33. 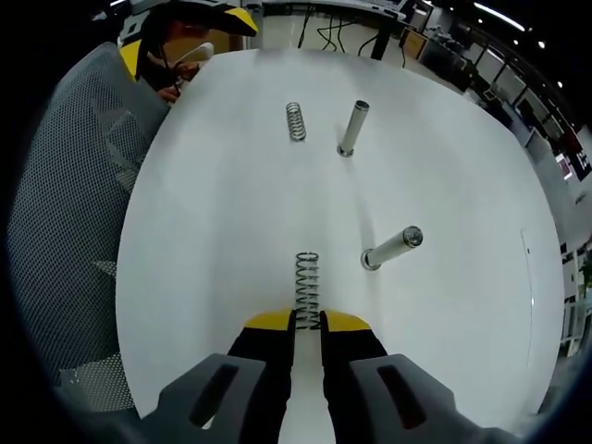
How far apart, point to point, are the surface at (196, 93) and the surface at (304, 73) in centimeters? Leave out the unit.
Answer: 17.2
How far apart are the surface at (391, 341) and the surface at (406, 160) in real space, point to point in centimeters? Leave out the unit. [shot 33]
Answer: 18.2
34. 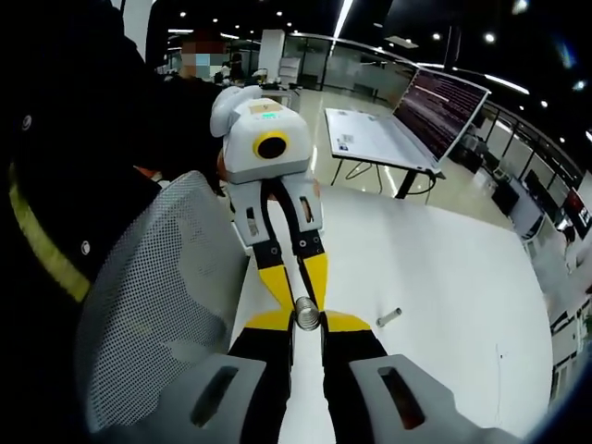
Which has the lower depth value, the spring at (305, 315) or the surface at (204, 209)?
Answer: spring at (305, 315)
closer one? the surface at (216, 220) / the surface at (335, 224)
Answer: surface at (216, 220)
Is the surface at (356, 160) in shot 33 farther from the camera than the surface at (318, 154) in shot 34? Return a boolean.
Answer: false
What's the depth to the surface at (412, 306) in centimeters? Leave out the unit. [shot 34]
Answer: 29.4
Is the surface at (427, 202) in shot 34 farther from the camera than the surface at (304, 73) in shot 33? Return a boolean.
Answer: true
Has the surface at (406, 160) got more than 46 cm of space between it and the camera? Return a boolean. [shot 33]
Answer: false
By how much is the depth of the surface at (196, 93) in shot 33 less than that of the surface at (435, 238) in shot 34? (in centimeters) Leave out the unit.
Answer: 21.5
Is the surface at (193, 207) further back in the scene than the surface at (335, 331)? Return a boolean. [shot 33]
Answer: true
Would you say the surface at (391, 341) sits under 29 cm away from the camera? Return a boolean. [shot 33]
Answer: true
